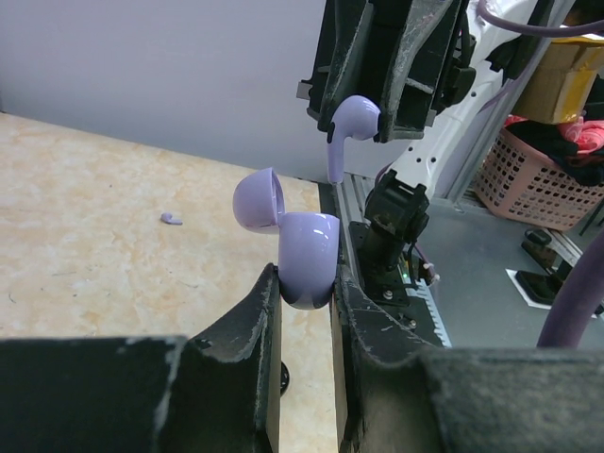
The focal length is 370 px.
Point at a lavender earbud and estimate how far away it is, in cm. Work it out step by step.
Position in the image: (355, 118)
Edges: (328, 160), (371, 101)
Size in the image = sqrt((371 - 328)**2 + (160 - 101)**2) = 73 px
Physical size ~ 2.6 cm
Distance = focal length * physical size / size in the image = 370 * 2.6 / 73 = 13.2 cm
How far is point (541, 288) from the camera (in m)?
0.653
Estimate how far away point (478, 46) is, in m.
0.366
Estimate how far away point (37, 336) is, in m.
0.364
